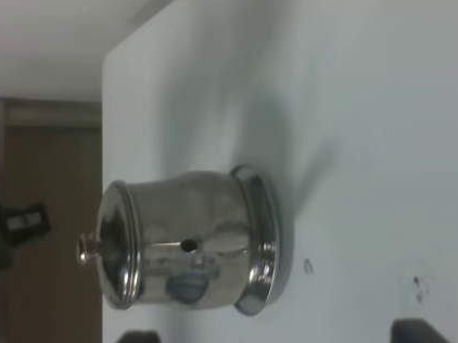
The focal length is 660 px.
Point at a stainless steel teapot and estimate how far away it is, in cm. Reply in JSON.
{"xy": [190, 240], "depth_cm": 41.7}
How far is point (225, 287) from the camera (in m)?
0.438
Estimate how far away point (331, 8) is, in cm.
39.7
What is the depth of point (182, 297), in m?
0.431
